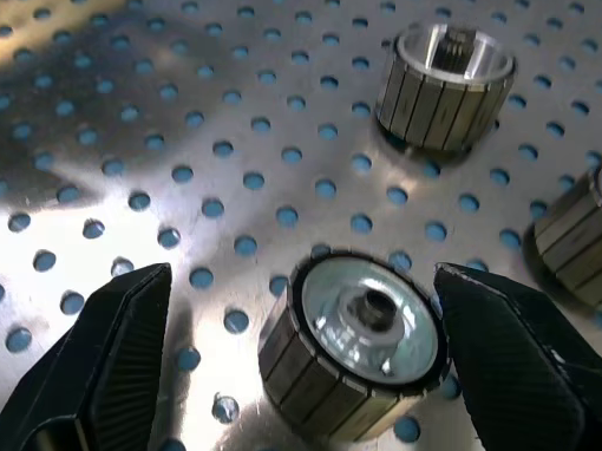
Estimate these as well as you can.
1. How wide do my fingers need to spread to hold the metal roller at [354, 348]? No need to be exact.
4 centimetres.
